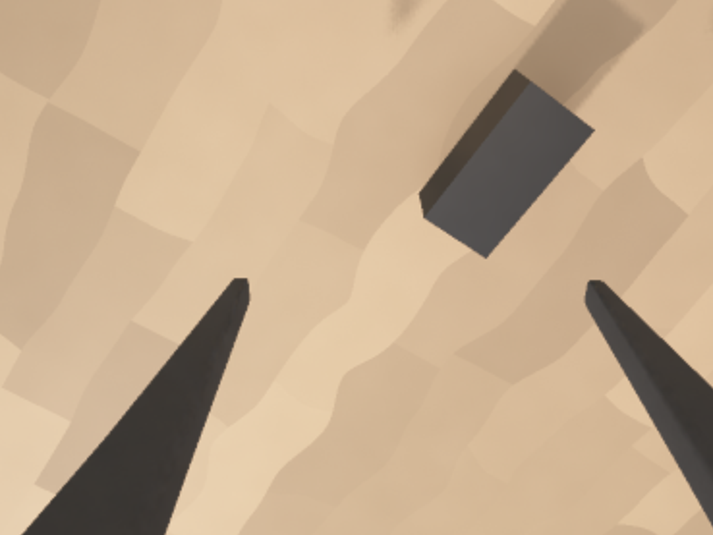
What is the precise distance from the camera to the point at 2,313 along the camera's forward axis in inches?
7.98

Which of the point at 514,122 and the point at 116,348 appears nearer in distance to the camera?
the point at 514,122

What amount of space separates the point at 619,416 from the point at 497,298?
0.069 metres

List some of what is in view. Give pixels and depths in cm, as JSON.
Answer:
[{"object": "block", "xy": [501, 165], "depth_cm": 15.6}]

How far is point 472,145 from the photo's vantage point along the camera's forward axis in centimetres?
16.0

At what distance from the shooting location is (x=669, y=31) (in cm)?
15.8

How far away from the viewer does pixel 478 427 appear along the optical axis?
222 millimetres

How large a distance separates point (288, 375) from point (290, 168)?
74 mm

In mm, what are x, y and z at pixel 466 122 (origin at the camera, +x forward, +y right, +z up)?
(171, 32, 41)

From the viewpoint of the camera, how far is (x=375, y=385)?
0.214 meters

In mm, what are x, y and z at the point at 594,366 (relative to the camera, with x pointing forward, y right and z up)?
(208, 82, -34)

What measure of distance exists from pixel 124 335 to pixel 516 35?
0.503ft

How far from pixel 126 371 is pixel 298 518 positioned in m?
0.088

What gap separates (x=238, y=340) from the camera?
0.676 feet

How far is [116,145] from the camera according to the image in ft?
0.578

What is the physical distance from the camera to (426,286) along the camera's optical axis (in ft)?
0.641
